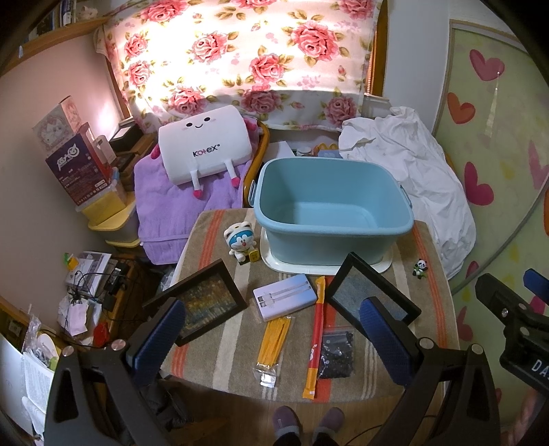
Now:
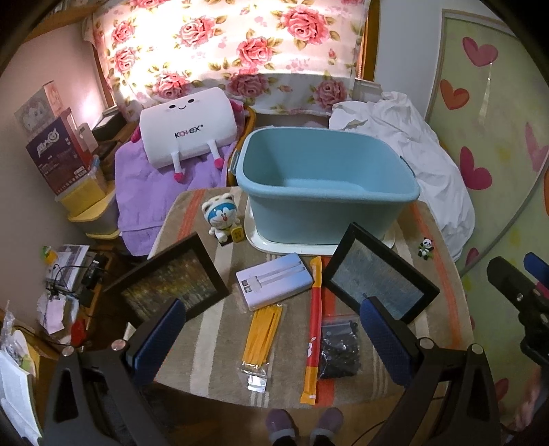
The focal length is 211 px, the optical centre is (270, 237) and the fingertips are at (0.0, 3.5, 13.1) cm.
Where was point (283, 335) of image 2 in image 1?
[290, 342]
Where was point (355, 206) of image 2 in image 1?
[354, 238]
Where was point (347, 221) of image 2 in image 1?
[347, 250]
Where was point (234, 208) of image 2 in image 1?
[251, 234]
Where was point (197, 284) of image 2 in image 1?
[221, 300]
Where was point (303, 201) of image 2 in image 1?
[309, 236]
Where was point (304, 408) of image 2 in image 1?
[305, 403]
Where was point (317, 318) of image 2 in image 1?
[319, 329]
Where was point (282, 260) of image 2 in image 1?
[292, 280]
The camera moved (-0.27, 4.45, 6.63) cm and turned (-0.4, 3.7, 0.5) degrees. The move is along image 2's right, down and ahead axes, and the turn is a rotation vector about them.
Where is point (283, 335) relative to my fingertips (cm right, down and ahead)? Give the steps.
Match in image 1: (290, 342)
Lens distortion: small
Corrected for the turn = (290, 342) rotated by (0.4, -3.7, -0.5) degrees = (277, 340)
Disparity in x = 277 - 283 = -6 px, too small to triangulate
Estimated depth ≈ 32.5 cm
Right of the camera ≈ 2.1 cm
Down from the camera ≈ 16.4 cm
From the fingertips = (right, down, depth) - fingertips = (2.1, 16.4, 32.5) - (0.0, 3.5, 13.1) = (2.1, 12.9, 19.4) cm
Between the fingers? no
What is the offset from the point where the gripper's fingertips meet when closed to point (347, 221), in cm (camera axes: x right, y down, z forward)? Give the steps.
Match in image 1: (347, 250)
Lens distortion: small
Corrected for the turn = (347, 250) rotated by (0.4, -3.7, -0.5) degrees = (332, 248)
Disparity in y = 248 - 221 = 27 px
Pixels from centre = 248 - 237 = 11 px
Depth = (focal length · move down - pixels from centre · move ahead) / disparity = (211 · 4.45 - 11 · 6.63) / 27 = (938.95 - 72.93) / 27 = 866.02 / 27 = 32.1 cm
Right of the camera ≈ 12.3 cm
Down from the camera ≈ -2.5 cm
From the fingertips = (right, down, depth) - fingertips = (12.3, -2.5, 32.1) - (0.0, 3.5, 13.1) = (12.3, -6.0, 19.0) cm
Between the fingers? no
